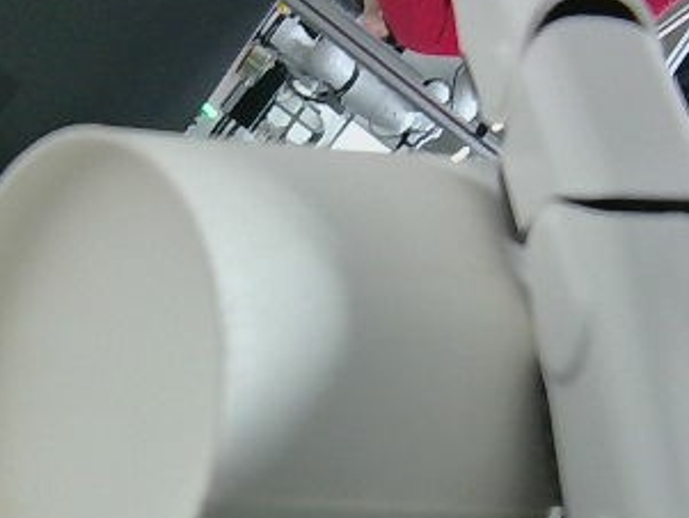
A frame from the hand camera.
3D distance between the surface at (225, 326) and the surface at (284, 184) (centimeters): 2.4
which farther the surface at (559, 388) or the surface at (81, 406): surface at (81, 406)
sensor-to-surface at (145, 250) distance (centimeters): 12.6
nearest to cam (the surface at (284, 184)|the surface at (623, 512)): surface at (623, 512)
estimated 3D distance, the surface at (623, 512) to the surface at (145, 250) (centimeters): 6.2
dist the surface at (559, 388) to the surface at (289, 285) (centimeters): 3.2
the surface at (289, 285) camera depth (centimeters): 12.1
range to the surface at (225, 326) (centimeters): 11.4
